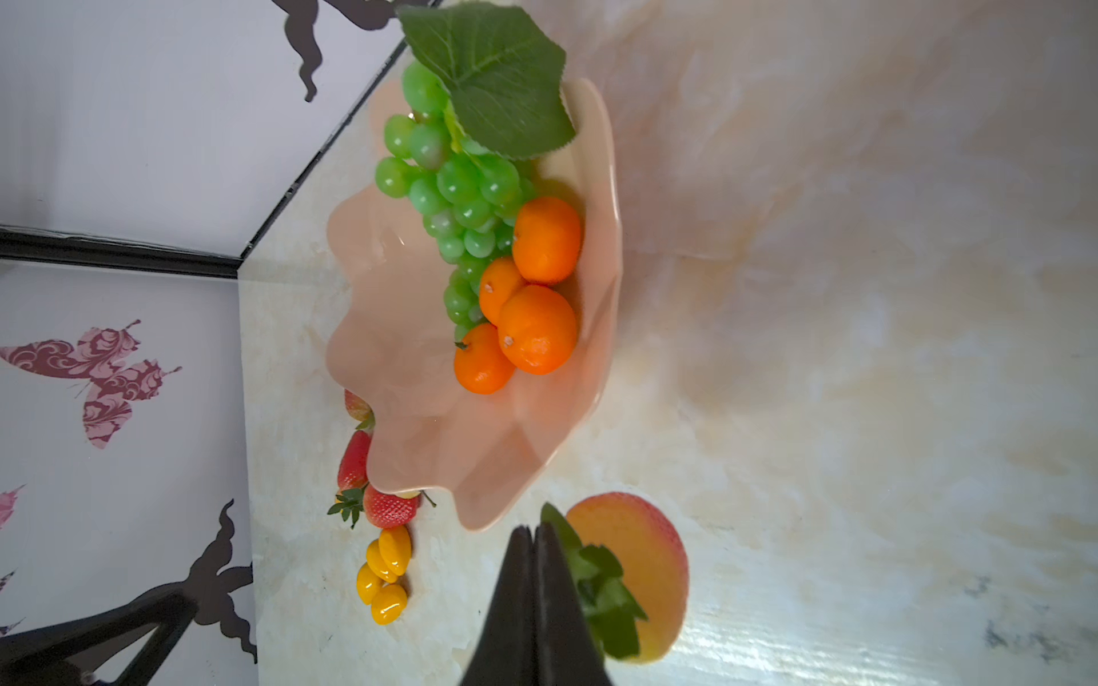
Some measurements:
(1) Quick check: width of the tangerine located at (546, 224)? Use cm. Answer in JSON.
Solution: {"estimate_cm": 3.5}
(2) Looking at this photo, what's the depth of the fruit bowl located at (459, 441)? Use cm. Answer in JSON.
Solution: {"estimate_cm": 24.9}
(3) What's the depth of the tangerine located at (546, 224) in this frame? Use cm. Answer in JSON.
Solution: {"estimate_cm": 18.9}
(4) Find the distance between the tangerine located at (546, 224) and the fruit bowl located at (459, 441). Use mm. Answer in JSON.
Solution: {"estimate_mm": 141}
